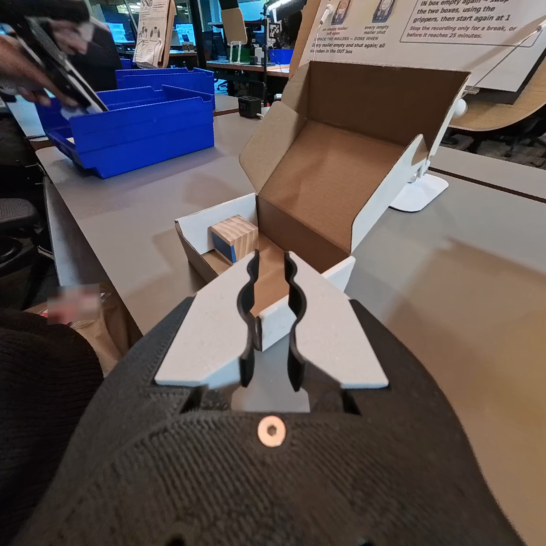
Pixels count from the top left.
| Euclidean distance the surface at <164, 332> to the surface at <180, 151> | 55cm. |
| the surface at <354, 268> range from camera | 27cm. |
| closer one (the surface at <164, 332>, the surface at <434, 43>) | The surface at <164, 332>. |
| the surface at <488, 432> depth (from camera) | 16cm. |
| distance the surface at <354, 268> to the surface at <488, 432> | 17cm. |
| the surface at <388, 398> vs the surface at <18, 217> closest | The surface at <388, 398>. |
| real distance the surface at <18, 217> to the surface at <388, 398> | 45cm. |
